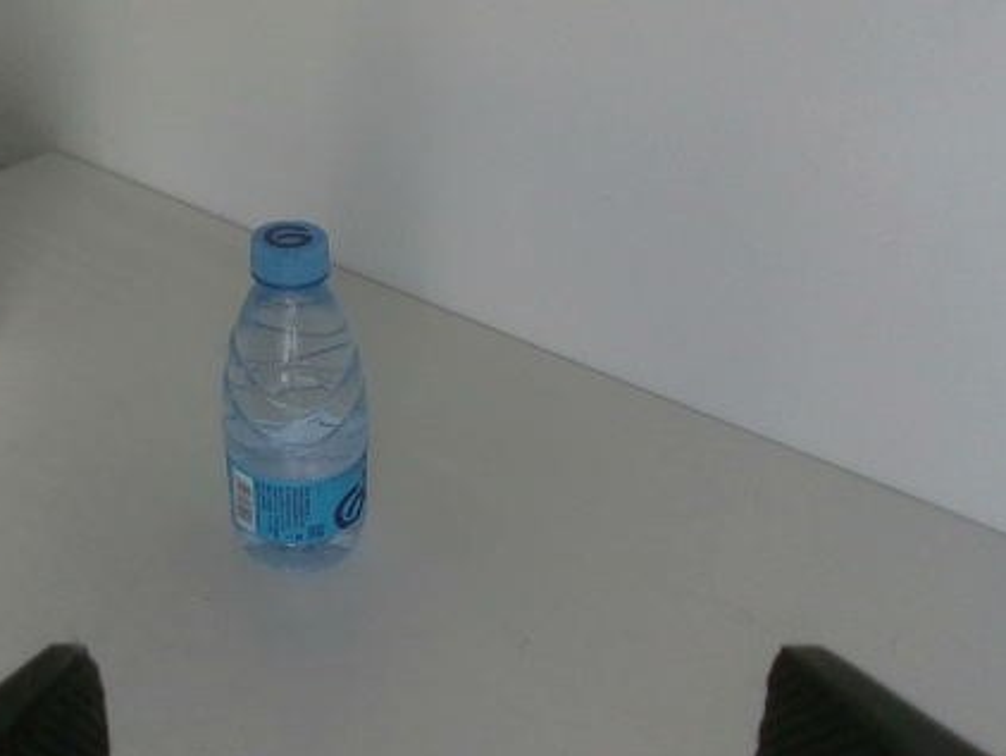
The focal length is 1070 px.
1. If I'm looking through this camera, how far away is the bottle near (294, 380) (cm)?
43.8 cm or so.
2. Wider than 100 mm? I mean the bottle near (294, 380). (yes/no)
No
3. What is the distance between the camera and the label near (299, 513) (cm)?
Around 47.3 cm.
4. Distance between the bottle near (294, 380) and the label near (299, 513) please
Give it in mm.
About 67 mm, straight-line.
